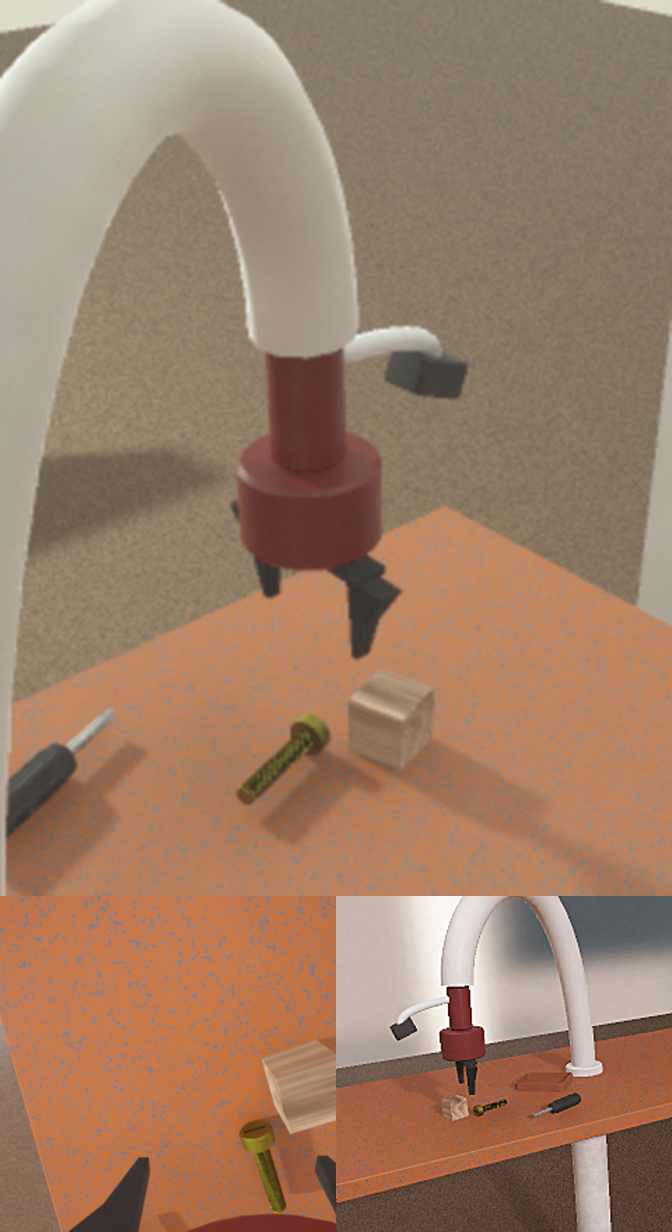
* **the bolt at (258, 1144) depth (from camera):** 187 millimetres
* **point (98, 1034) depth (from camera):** 193 millimetres
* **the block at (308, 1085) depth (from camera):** 155 millimetres
